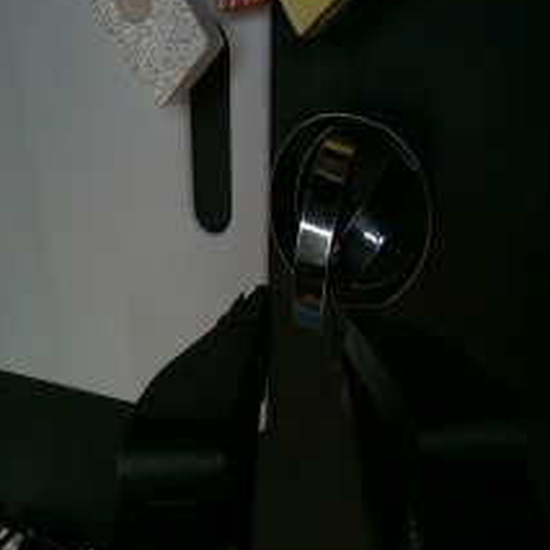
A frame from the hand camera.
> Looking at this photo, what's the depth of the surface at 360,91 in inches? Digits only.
7.0
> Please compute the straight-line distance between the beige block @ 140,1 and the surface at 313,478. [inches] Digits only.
8.3
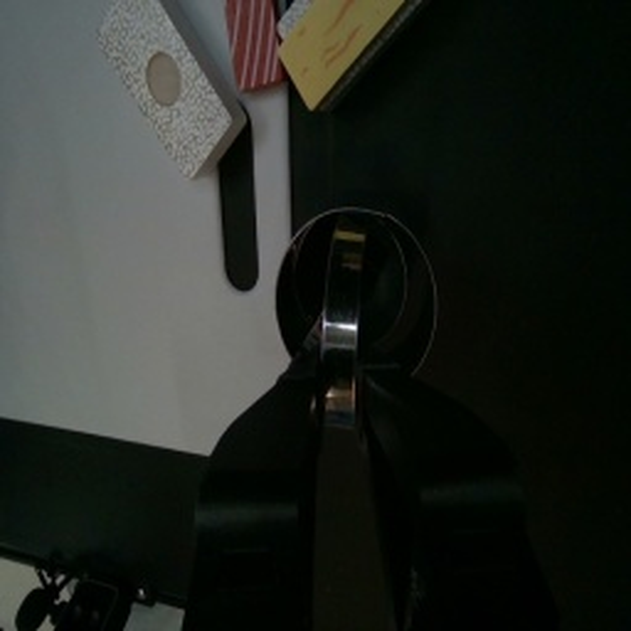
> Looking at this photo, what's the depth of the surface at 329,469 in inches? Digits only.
9.6
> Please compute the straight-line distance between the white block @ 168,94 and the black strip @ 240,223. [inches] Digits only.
2.3
